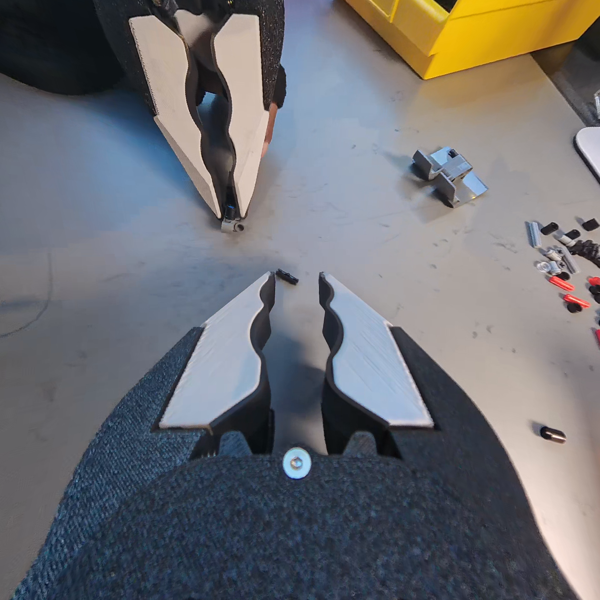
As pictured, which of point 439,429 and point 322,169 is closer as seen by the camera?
point 439,429

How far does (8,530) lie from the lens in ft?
0.38

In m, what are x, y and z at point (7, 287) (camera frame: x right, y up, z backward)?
(-0.178, 0.008, -0.153)

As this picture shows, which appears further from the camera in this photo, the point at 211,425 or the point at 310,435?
the point at 310,435

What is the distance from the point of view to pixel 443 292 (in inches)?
7.12

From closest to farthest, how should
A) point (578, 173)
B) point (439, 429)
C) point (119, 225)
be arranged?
point (439, 429)
point (119, 225)
point (578, 173)

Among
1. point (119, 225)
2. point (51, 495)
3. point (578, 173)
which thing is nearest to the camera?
point (51, 495)

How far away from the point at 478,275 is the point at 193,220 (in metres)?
0.21

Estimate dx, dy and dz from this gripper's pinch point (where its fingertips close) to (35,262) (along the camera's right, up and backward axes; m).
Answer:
(-0.168, 0.009, -0.007)

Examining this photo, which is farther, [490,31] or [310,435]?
[490,31]

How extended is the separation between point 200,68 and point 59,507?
0.866 ft

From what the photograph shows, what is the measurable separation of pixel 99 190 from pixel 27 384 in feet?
0.44

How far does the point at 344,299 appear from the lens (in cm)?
11.0

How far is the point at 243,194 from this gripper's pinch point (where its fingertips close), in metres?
0.07

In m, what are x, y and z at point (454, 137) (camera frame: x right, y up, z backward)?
(0.149, 0.157, -0.243)

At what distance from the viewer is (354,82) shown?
0.26m

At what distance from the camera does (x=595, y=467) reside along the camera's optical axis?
0.15 meters

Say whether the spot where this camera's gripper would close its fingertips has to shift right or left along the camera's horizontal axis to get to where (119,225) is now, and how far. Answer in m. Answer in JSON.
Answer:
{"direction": "left", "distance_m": 0.126}

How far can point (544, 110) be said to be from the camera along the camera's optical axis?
27.2 cm

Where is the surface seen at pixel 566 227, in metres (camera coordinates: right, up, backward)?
(0.225, 0.062, -0.213)

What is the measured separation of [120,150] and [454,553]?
0.917ft

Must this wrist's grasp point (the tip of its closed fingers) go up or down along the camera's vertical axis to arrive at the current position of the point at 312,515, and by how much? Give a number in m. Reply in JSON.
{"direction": "down", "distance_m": 0.052}

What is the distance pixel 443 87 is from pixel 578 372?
0.30 m

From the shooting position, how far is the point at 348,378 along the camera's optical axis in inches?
2.93

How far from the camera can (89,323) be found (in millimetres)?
150

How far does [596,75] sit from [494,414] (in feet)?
1.47

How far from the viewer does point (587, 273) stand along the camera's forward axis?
19.8 cm
